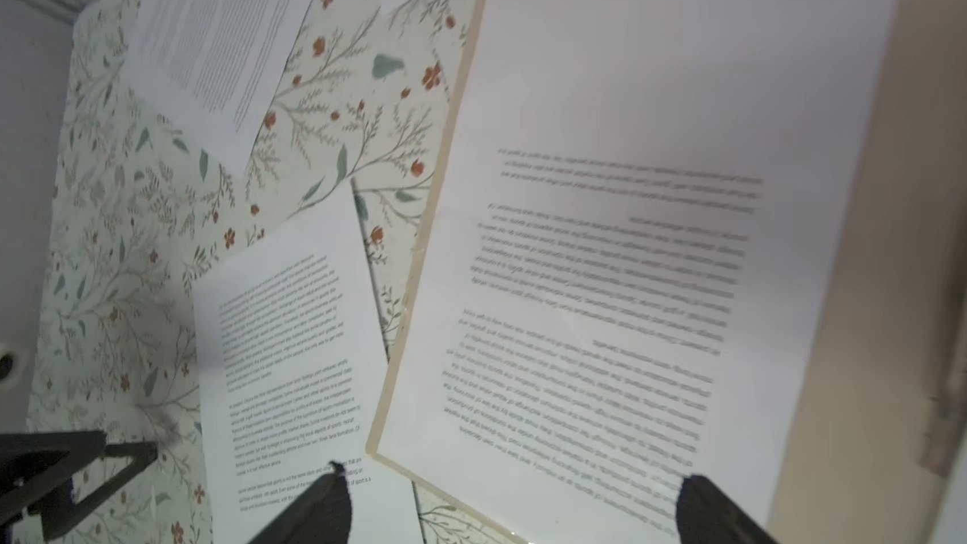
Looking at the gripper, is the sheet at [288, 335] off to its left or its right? Left
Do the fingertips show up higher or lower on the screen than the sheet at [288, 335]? Lower
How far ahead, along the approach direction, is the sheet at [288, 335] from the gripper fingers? 191 millimeters
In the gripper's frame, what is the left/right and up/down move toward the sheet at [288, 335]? Left: 176 millimeters / down: 84 millimeters
